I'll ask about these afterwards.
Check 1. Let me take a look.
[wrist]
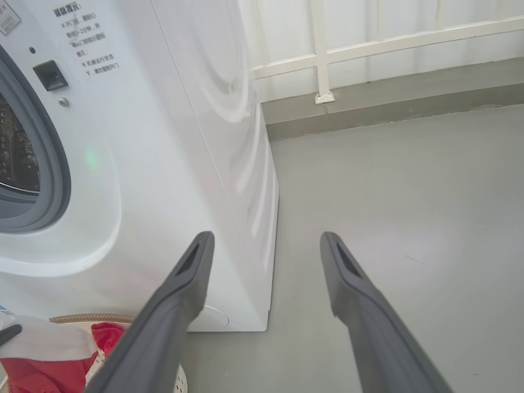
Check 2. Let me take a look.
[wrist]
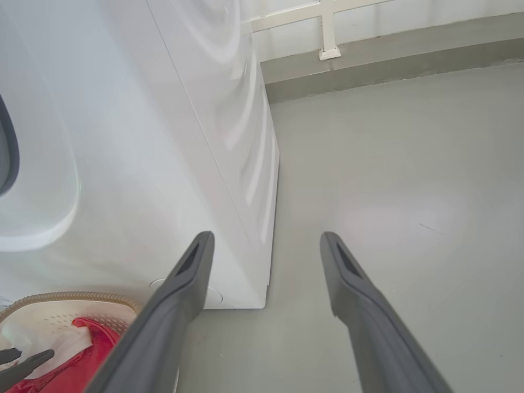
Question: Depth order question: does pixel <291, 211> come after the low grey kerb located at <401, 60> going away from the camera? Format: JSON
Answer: {"value": false}

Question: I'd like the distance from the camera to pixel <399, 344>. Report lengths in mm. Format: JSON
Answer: {"value_mm": 59}

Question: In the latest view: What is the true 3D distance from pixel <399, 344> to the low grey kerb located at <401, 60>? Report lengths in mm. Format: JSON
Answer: {"value_mm": 1008}

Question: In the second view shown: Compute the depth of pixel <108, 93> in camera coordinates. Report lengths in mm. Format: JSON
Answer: {"value_mm": 184}

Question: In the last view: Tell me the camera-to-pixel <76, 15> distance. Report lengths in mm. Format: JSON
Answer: {"value_mm": 153}

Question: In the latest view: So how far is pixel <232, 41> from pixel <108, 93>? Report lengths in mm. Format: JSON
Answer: {"value_mm": 263}

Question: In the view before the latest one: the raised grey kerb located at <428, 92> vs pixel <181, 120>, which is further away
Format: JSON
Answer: {"value": "raised grey kerb located at <428, 92>"}

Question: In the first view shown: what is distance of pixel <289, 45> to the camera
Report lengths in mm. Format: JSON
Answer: {"value_mm": 1024}

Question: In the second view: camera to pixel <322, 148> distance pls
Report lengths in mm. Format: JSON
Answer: {"value_mm": 730}

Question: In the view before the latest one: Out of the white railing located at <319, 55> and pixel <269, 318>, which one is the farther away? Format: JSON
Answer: {"value": "white railing located at <319, 55>"}

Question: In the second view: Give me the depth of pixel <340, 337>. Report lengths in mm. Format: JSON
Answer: {"value_mm": 374}

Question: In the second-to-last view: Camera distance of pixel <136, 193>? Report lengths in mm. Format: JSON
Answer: {"value_mm": 275}

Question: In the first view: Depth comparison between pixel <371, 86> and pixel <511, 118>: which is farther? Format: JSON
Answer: {"value": "pixel <371, 86>"}

